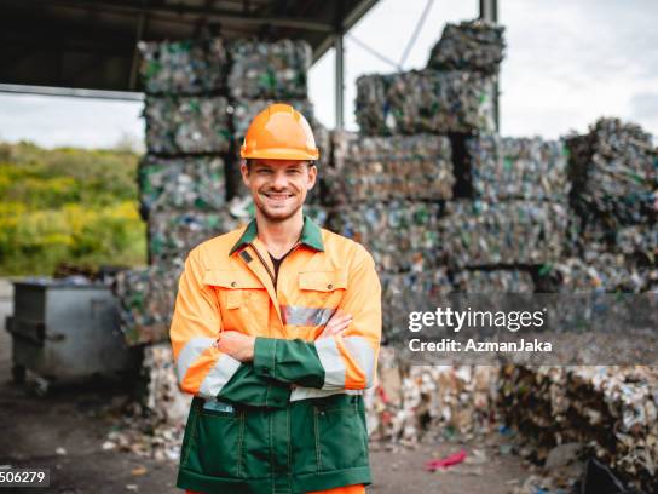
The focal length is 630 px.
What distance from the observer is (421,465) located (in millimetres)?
4689

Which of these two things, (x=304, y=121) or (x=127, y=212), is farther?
(x=127, y=212)

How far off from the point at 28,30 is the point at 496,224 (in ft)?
35.9

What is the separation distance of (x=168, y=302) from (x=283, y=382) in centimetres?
357

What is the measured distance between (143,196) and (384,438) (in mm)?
2902

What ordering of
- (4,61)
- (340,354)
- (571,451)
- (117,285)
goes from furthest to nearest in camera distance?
(4,61) > (117,285) > (571,451) > (340,354)

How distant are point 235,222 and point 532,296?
277cm

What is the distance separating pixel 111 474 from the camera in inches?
180

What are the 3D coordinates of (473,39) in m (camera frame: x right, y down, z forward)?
(1.38, -1.98, 6.01)

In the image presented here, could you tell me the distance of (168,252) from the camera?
543 centimetres

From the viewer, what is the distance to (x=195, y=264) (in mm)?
2202

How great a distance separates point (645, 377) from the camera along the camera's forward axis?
387 centimetres

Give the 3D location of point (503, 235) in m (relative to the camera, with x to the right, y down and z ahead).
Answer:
(1.58, -0.10, 5.69)

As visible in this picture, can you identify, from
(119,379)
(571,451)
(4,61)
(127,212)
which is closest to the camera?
(571,451)

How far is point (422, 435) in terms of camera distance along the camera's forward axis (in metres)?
5.26

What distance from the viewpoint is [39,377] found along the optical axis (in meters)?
6.95

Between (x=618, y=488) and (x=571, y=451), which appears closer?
(x=618, y=488)

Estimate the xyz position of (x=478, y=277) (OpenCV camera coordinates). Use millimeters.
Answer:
(1345, 278, 5671)

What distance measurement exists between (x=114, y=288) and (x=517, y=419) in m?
3.71

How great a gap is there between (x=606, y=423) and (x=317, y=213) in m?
2.86

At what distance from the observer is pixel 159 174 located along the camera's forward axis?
215 inches

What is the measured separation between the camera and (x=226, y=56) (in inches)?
222

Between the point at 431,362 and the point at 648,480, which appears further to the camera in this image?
the point at 431,362
